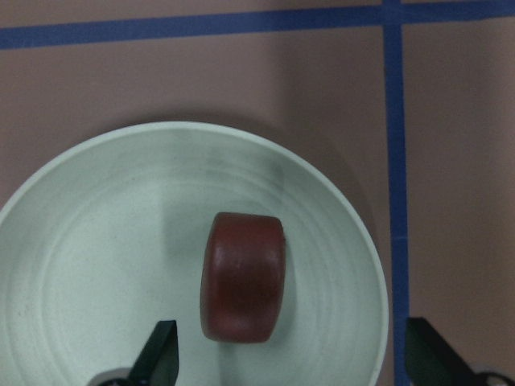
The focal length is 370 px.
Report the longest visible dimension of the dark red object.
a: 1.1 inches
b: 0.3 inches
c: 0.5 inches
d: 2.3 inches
d
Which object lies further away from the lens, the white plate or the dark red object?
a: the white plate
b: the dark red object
a
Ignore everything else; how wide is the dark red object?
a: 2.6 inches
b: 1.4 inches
b
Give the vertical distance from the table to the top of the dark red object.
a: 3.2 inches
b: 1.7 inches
b
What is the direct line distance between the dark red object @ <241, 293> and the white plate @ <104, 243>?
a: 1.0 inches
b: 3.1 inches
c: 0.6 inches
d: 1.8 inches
b
